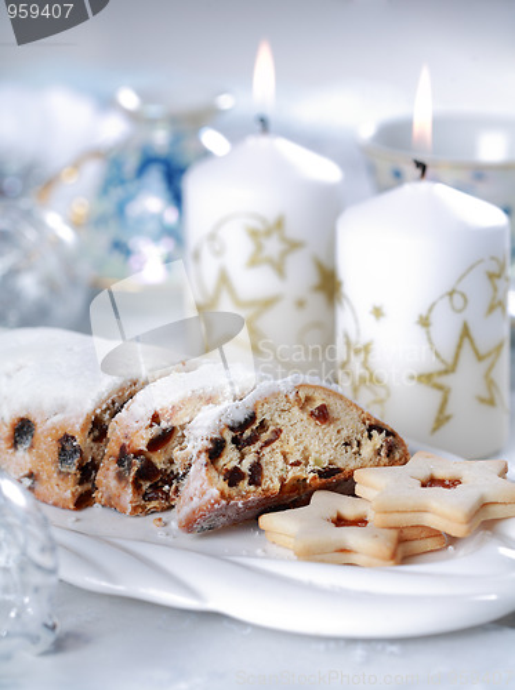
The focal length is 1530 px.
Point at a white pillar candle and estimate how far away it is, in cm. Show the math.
Location: (425, 313)
Edge pixels: (406, 186), (448, 449)
Apparent span = √((448 - 406)² + (449 - 186)²) = 266 px
Real span ≈ 9.8 cm
Depth = focal length × real span / apparent span = 1530 × 9.8 / 266 = 56.4 cm
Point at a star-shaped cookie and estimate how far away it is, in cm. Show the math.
Location: (344, 533)
Edge pixels: (260, 520), (443, 545)
Apparent span = √((443 - 260)² + (545 - 520)²) = 185 px
Real span ≈ 5.7 cm
Depth = focal length × real span / apparent span = 1530 × 5.7 / 185 = 47.1 cm
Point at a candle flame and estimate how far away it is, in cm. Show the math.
Location: (423, 113)
Edge pixels: (421, 151), (424, 65)
Apparent span = √((424 - 421)² + (151 - 65)²) = 86 px
Real span ≈ 3.2 cm
Depth = focal length × real span / apparent span = 1530 × 3.2 / 86 = 56.9 cm
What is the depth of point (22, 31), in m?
0.636
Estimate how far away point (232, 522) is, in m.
0.498
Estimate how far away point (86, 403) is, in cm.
51.5
